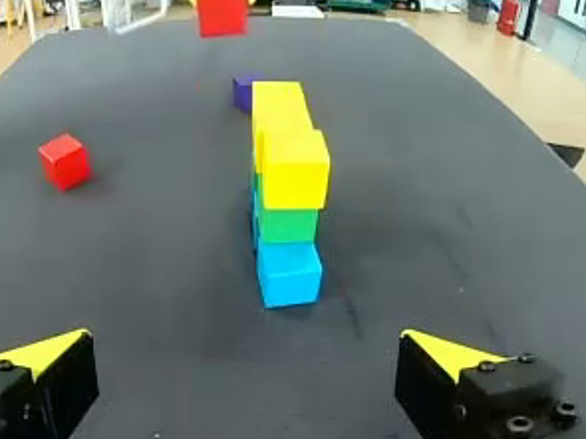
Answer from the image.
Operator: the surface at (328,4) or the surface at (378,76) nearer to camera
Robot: The surface at (378,76) is nearer the lens.
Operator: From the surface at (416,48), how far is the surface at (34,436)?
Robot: Close to 68.7 centimeters.
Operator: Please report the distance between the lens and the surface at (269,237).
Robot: 22.7 centimeters.
